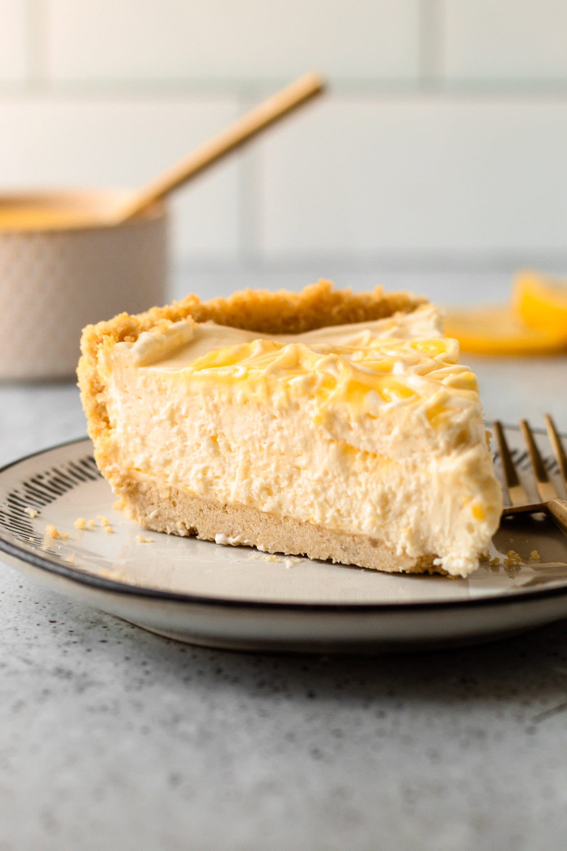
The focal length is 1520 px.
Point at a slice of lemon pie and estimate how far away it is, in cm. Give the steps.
Pixel: (296, 427)
Edges: (78, 373), (493, 472)
Size in the image = √((493 - 78)² + (472 - 373)²) = 427 px
Actual size ≈ 11.0 cm
Depth = focal length · actual size / size in the image = 1520 · 11.0 / 427 = 39.2 cm
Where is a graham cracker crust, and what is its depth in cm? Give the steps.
Pixel: (256, 528)
Edges: (121, 495), (437, 569)
Size in the image = √((437 - 121)² + (569 - 495)²) = 325 px
Actual size ≈ 8.4 cm
Depth = focal length · actual size / size in the image = 1520 · 8.4 / 325 = 39.3 cm
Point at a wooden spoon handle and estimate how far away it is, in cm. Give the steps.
Pixel: (225, 142)
Edges: (113, 217), (321, 77)
Size in the image = √((321 - 113)² + (217 - 77)²) = 251 px
Actual size ≈ 9.8 cm
Depth = focal length · actual size / size in the image = 1520 · 9.8 / 251 = 59.3 cm
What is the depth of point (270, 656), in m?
0.344
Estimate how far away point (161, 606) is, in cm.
32.6
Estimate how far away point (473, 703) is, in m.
0.329
